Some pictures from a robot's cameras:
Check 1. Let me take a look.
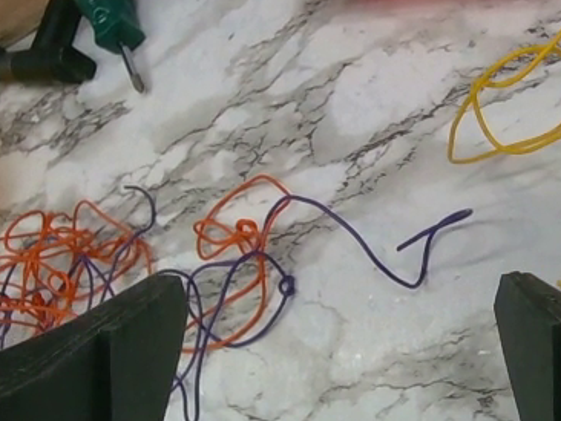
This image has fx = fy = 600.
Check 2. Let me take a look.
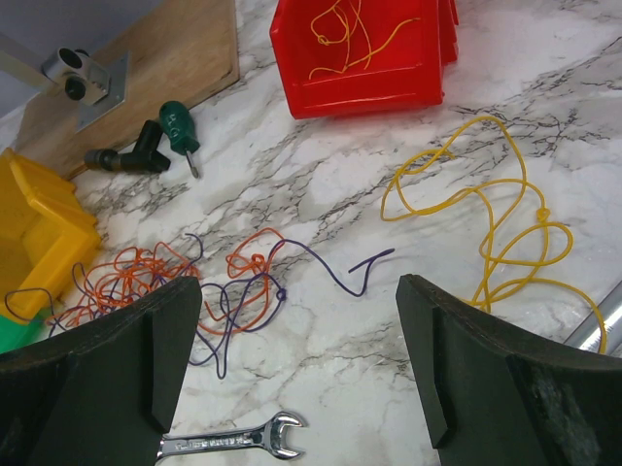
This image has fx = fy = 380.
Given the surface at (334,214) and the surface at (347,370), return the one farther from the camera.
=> the surface at (334,214)
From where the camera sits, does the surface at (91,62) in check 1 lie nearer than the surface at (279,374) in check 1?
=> no
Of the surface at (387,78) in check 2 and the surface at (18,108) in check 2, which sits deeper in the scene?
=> the surface at (18,108) in check 2
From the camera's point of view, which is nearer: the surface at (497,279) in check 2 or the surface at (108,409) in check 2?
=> the surface at (108,409) in check 2
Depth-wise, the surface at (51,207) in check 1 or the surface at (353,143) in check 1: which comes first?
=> the surface at (353,143) in check 1
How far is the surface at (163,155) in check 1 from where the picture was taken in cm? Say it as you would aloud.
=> thirty-five centimetres
